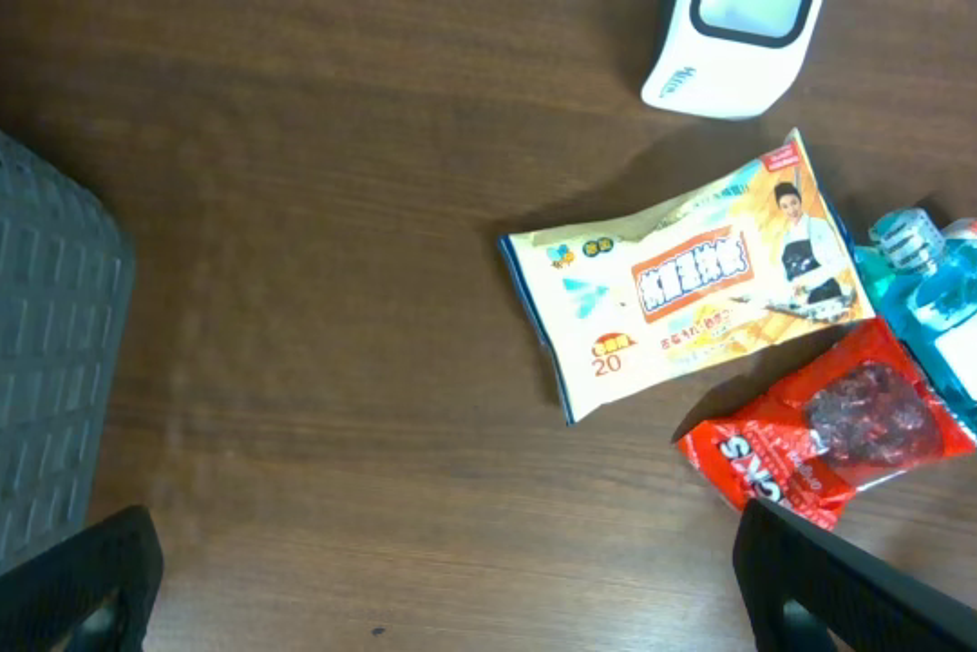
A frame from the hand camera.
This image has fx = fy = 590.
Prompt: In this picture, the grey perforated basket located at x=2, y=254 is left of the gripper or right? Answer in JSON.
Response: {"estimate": "left"}

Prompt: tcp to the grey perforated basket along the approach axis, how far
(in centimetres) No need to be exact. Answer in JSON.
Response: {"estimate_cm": 18}

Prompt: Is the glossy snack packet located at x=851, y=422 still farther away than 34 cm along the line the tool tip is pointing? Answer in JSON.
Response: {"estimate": false}

